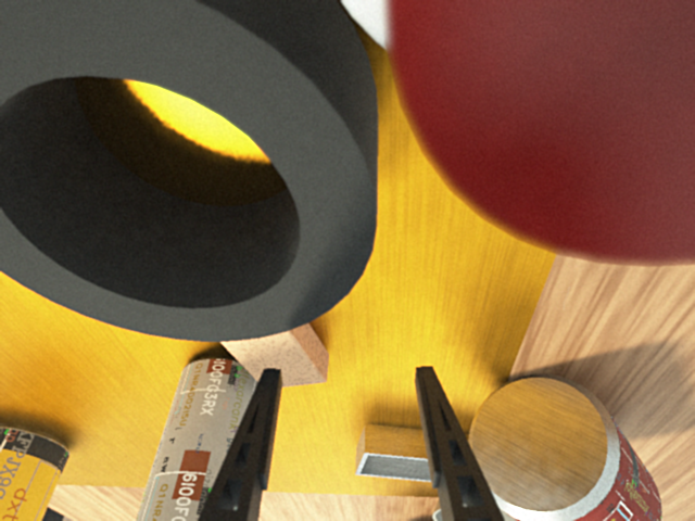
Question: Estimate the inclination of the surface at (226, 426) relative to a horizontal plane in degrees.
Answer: roughly 90 degrees

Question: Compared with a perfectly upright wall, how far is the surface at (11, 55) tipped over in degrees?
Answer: roughly 90 degrees

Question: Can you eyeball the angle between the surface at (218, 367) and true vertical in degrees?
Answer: roughly 0 degrees

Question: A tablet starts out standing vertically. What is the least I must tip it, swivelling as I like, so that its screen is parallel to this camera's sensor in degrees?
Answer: roughly 42 degrees

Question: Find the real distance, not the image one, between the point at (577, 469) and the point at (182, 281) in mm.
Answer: roughly 193 mm

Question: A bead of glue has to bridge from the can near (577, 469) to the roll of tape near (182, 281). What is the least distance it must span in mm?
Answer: roughly 151 mm

